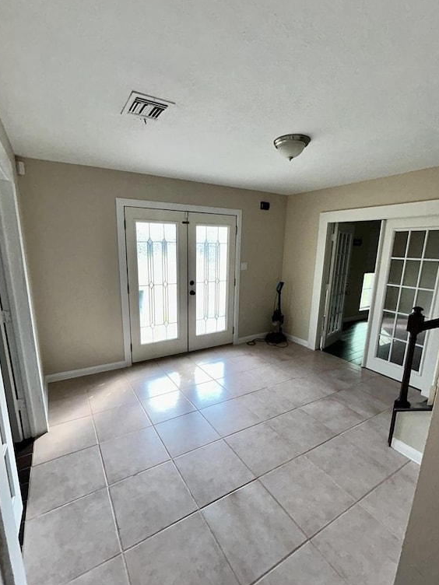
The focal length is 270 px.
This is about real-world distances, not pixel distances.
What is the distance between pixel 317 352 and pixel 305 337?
1.10 feet

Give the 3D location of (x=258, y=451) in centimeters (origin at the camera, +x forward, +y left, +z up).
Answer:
(203, -30, -124)

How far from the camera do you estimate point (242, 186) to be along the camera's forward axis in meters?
3.80

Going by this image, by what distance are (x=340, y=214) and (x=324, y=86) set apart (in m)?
2.42

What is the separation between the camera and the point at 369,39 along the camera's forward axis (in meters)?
1.12

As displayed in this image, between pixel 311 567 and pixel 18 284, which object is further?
pixel 18 284

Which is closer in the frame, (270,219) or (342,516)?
(342,516)

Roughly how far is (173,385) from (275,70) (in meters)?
2.81

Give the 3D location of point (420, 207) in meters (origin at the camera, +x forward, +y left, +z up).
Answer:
(2.84, -2.07, 0.87)

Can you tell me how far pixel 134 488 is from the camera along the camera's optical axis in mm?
1693

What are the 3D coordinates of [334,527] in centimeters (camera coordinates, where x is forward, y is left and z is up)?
(148, -65, -135)

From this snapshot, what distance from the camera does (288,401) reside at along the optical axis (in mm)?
2713

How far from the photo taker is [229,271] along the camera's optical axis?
4034 mm

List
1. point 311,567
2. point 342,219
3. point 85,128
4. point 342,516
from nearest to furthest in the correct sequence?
point 311,567, point 342,516, point 85,128, point 342,219

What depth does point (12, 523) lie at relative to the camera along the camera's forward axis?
904 millimetres

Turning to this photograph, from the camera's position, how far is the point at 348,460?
197 centimetres

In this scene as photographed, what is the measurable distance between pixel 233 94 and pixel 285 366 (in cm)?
301

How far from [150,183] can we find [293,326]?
3.05 metres

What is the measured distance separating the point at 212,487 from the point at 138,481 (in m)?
0.51

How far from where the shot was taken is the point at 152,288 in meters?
3.42

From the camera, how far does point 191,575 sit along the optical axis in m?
1.24

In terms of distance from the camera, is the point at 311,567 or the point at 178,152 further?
the point at 178,152

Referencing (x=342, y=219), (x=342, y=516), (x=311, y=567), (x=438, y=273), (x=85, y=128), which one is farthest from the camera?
(x=342, y=219)
